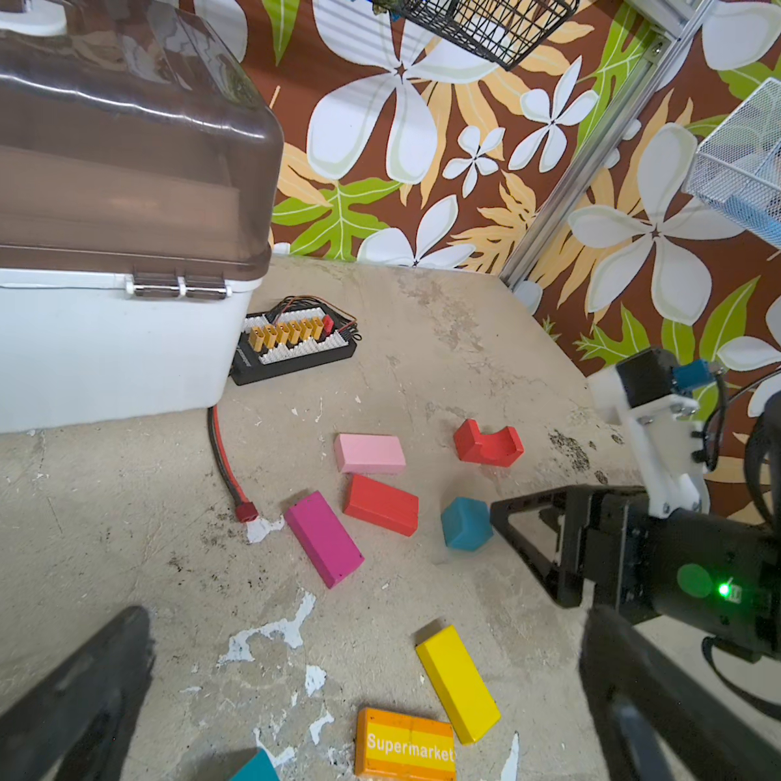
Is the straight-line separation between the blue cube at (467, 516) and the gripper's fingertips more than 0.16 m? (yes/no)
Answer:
yes
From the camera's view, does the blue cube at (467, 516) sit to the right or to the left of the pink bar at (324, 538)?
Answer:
right
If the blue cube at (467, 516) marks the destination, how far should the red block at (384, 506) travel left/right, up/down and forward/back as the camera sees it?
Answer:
right by 0.069 m, then down by 0.010 m, then forward by 0.009 m
